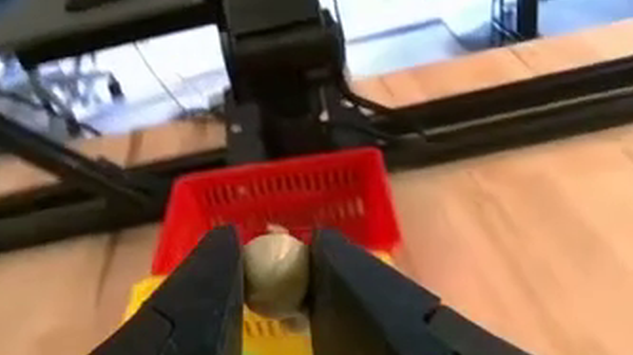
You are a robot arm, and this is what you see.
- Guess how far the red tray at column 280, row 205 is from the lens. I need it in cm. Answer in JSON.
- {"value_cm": 46.9}
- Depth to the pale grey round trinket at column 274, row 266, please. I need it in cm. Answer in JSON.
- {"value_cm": 10.2}
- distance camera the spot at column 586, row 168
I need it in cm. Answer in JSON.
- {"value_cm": 49.4}
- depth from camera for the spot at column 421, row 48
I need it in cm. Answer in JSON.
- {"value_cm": 266.2}
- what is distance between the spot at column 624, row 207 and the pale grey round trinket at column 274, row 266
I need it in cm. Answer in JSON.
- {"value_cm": 40.9}
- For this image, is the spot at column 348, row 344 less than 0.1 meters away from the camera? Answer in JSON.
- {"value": true}
